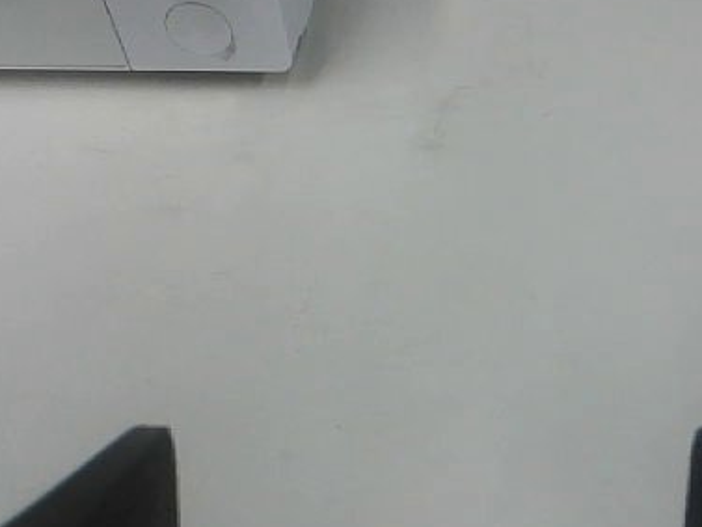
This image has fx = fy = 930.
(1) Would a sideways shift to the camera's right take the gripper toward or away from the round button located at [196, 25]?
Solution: away from
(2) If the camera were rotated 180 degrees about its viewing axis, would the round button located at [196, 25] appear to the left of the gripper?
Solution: no
